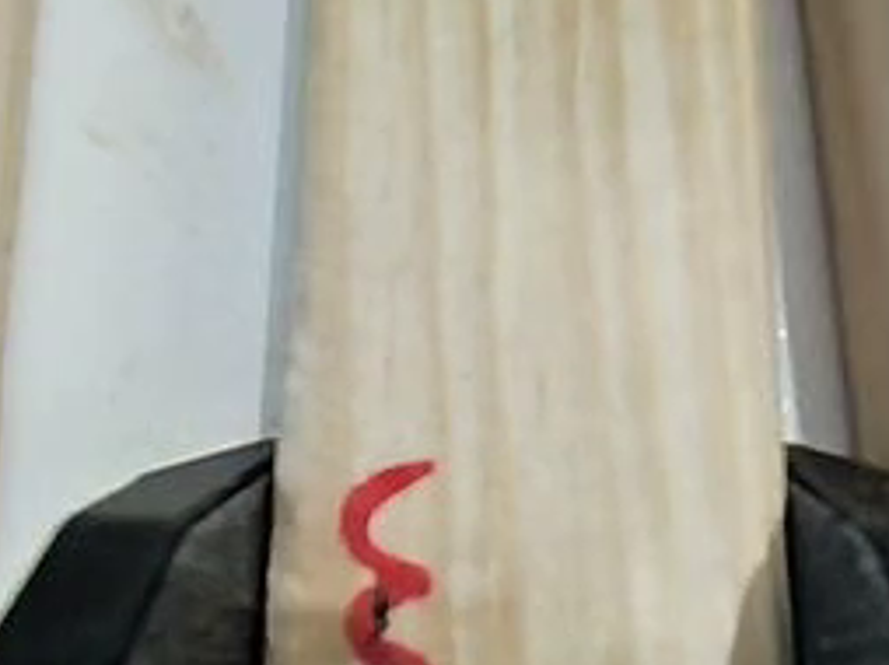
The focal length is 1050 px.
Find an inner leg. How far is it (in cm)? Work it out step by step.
Pixel: (537, 169)
Endpoints: (281, 413), (782, 413)
Span in the image = 782 - 281 = 501 px
Real span ≈ 4.1 cm
Distance from the camera = focal length · real span / span in the image = 1050 · 4.1 / 501 = 8.6 cm
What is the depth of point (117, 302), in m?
0.108
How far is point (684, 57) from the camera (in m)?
0.094
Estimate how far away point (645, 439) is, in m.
0.086
